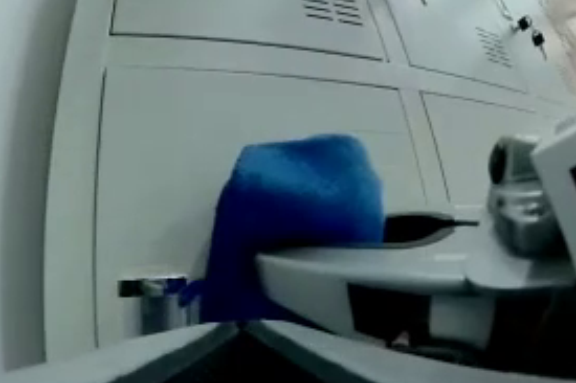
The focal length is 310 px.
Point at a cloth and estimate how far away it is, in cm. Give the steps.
Location: (304, 193)
Edges: (212, 239), (385, 217)
Span in pixels = sqrt((385 - 212)^2 + (239 - 217)^2) = 174 px
Real span: about 8.4 cm
Distance = focal length * real span / span in pixels = 310 * 8.4 / 174 = 15.0 cm
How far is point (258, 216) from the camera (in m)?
0.146
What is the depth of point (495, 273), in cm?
7.2
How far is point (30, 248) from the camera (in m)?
0.188
